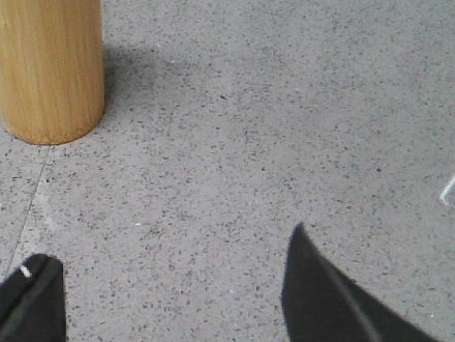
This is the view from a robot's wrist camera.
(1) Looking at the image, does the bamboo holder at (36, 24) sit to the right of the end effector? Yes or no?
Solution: No.
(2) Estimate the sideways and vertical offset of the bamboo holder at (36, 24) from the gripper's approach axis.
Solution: Left 2.9in, up 1.4in.
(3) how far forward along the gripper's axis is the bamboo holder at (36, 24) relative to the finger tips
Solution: 7.7in.
